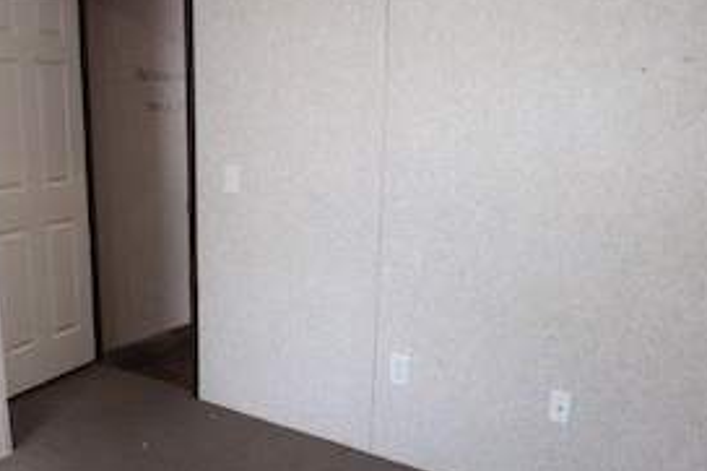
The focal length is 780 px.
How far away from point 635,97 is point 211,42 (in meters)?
1.69

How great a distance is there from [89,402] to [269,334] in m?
0.98

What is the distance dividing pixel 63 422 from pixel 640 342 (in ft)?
7.74

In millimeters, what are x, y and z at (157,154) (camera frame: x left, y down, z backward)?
(1125, -454, -4345)

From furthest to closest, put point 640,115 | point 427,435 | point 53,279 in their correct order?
point 53,279 > point 427,435 > point 640,115

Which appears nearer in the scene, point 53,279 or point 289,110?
point 289,110

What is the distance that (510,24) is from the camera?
2744 mm

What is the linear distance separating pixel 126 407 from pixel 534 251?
6.53 ft

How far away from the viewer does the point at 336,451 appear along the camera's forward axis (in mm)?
3225

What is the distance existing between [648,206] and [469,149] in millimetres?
602

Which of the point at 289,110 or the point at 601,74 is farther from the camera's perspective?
the point at 289,110

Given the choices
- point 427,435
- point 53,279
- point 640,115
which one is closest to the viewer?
point 640,115

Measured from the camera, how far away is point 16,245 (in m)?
3.55

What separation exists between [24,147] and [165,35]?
1.20 metres

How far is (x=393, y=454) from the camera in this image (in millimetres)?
3158

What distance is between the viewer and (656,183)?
8.47 ft

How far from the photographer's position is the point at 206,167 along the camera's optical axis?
347 cm

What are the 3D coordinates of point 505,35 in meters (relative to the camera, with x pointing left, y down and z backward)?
(-0.48, -0.65, -2.76)

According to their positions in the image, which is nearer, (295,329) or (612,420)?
(612,420)

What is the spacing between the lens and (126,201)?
424cm

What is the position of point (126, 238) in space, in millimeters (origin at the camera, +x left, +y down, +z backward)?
(1295, 15, -4279)

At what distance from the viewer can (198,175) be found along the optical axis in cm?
350

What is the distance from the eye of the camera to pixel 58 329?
12.6 ft
